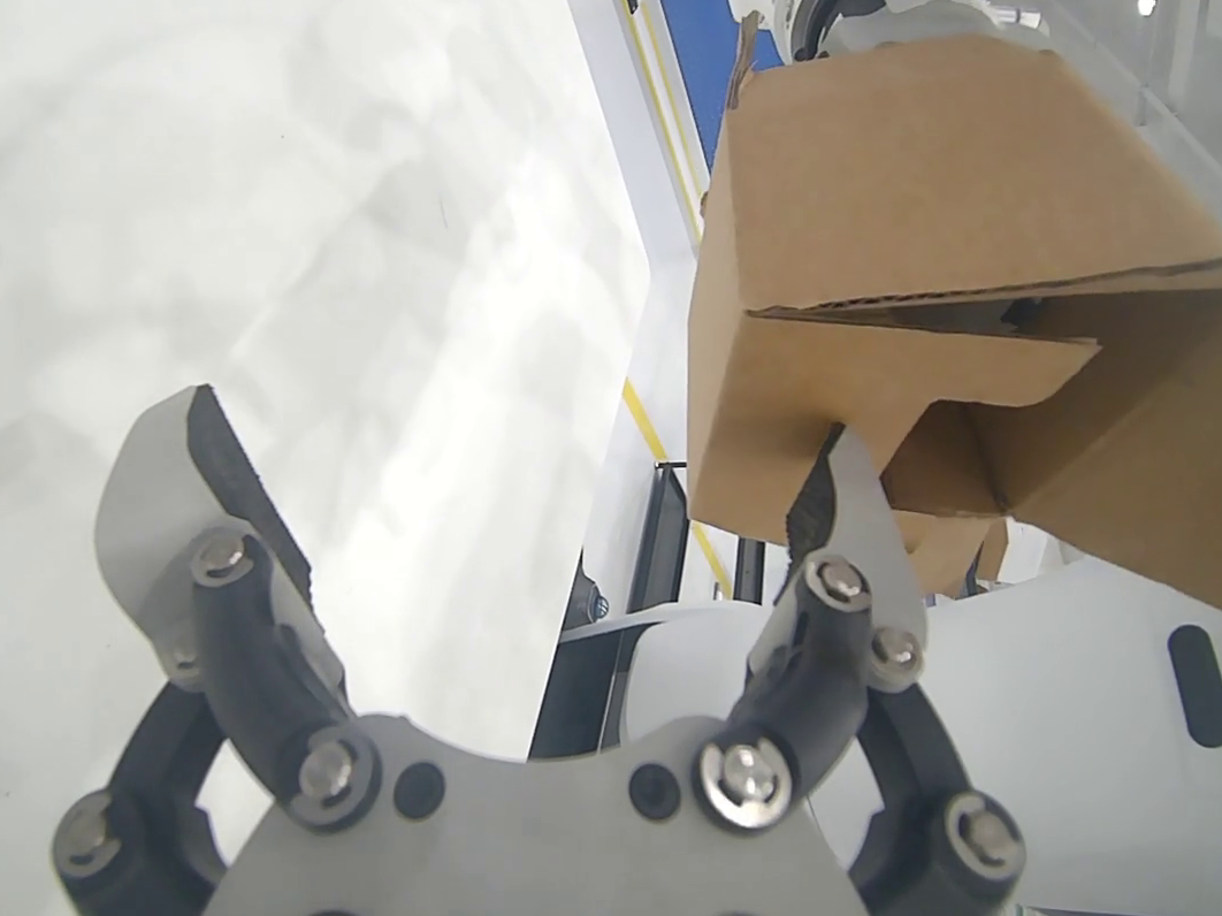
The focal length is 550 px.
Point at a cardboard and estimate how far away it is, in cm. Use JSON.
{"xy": [1040, 336], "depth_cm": 9.3}
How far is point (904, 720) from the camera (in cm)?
7.6
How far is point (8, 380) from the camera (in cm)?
15.3
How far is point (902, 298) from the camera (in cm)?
8.9
